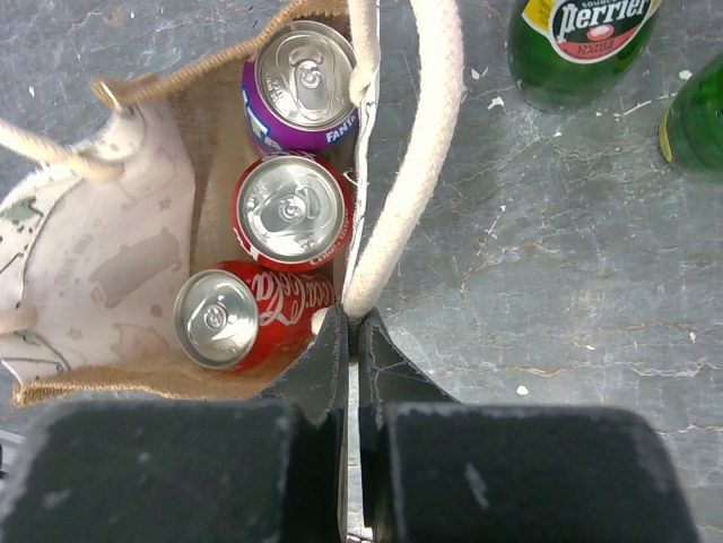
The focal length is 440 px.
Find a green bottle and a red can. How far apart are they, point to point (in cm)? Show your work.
Green bottle: pixel (691, 127), depth ≈ 22.1 cm
Red can: pixel (242, 313), depth ≈ 23.5 cm
Difference across the image ≈ 25.0 cm
Depth difference = 23.5 − 22.1 = 1.4 cm
Distance = √(difference across the image² + depth difference²) = √(25.0² + 1.4²) = 25.0 cm
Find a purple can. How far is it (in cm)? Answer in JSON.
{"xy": [299, 108], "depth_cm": 23.5}
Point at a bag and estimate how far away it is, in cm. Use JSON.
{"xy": [121, 214], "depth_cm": 26.6}
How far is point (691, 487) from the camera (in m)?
0.286
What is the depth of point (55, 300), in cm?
24.4
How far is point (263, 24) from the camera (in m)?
0.351
